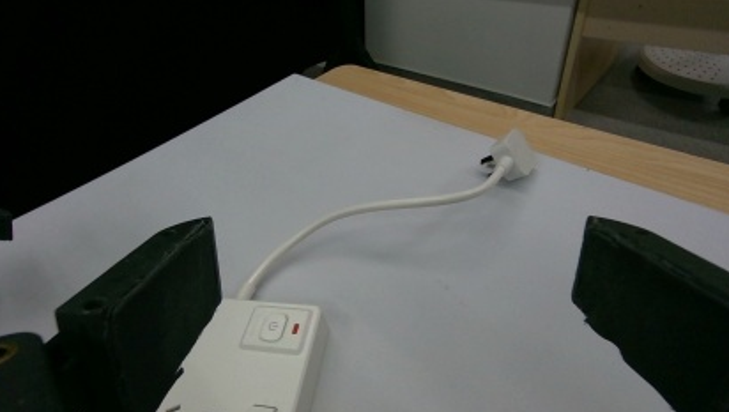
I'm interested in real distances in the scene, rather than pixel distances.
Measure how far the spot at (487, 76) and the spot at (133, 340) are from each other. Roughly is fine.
That's roughly 152 centimeters.
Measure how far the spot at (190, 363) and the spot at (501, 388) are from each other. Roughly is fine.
That's roughly 17 centimeters.
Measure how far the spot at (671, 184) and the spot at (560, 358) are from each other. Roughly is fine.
That's roughly 22 centimeters.
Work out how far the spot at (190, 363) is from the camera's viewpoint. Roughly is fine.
It's roughly 22 centimeters from the lens.
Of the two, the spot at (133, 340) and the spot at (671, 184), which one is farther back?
The spot at (671, 184), I'd say.
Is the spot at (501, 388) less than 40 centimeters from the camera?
Yes
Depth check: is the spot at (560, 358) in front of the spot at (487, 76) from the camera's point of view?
Yes
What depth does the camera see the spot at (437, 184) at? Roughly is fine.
It's 34 centimeters away.
